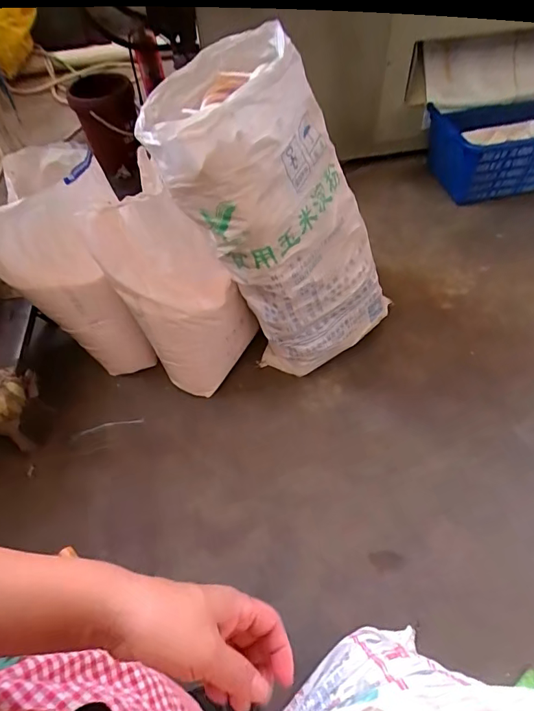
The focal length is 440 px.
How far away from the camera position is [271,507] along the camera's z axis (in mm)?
1114

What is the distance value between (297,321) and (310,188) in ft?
1.155

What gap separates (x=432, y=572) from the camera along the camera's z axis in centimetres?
106.7

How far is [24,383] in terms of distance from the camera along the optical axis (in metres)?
1.230

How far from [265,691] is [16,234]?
1.090 m

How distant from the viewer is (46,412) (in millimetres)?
1293

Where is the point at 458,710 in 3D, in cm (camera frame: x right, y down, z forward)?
(14.4, 26.8, 32.9)

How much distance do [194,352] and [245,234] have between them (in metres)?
0.430

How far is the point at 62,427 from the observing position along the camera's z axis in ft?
4.324

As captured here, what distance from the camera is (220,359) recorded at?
1.294 m

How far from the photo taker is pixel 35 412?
1285 mm

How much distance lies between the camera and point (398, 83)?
1.945 metres

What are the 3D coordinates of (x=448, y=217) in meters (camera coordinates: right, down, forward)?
(0.743, -0.563, 1.784)

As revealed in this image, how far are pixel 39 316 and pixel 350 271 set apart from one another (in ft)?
3.376

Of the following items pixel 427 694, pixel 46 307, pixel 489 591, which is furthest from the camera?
pixel 46 307

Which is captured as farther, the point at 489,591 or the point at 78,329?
the point at 78,329

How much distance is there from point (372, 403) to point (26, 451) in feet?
3.457

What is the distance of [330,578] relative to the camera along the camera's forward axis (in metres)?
1.033

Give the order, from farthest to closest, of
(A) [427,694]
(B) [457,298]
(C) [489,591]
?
(B) [457,298]
(C) [489,591]
(A) [427,694]

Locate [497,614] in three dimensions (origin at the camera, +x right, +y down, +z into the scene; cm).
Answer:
(52.9, 59.6, 100.3)

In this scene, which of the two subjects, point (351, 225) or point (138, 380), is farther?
point (138, 380)

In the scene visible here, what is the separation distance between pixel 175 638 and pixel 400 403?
1.136 metres
